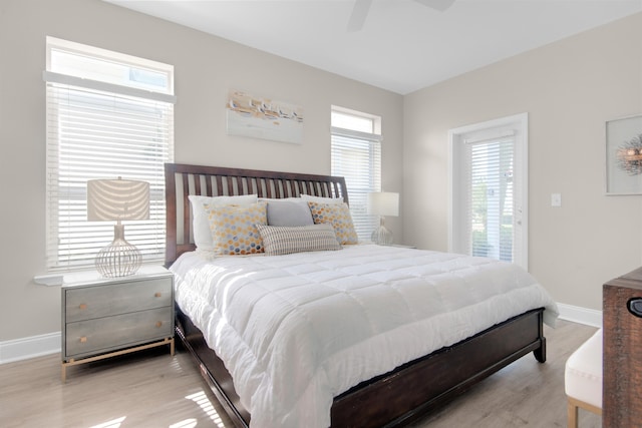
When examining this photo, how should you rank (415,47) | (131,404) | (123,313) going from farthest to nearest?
(415,47) > (123,313) > (131,404)

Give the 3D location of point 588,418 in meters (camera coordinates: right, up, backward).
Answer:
(1.33, -1.02, -1.65)

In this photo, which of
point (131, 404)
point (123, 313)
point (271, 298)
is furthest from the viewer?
point (123, 313)

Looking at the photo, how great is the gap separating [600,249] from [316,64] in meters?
3.33

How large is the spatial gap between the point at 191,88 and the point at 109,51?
0.65 meters

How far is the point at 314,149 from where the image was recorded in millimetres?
3818

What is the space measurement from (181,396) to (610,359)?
6.33ft

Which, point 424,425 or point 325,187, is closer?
point 424,425

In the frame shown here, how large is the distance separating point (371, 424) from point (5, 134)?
292cm

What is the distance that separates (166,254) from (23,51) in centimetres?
175

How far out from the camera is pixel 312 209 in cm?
307

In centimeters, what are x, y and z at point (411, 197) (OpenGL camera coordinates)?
(127, 22, -464)

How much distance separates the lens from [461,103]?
158 inches

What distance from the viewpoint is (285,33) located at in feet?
10.2

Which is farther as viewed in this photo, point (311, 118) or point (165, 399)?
point (311, 118)

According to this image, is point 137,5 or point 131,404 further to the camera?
point 137,5

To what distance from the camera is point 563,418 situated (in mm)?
1633

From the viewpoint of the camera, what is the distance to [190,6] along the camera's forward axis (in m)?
2.67

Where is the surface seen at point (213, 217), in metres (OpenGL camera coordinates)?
(-0.83, -0.02, -2.54)

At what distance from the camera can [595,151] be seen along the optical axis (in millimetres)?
2965

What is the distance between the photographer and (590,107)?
2996 mm

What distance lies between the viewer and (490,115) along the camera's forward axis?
12.3 feet

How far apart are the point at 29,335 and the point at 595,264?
461cm
